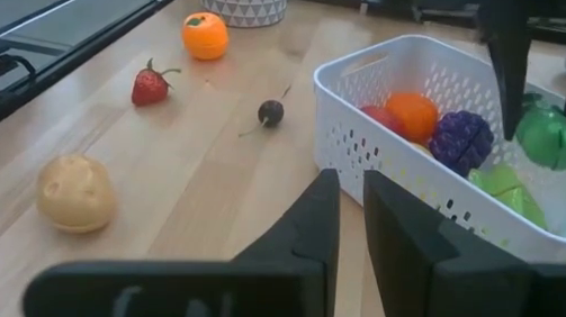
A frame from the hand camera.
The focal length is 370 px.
Question: If the arm drove the camera straight at either of the red strawberry @ <151, 87> or the tan potato-shaped toy at the same speed, which would leave more time to stop before impact?
Answer: the red strawberry

Question: Using screen coordinates where y increases downward, is the dy needed to move a cursor from the tan potato-shaped toy to the red strawberry @ <151, 87> positive or negative?
Answer: negative

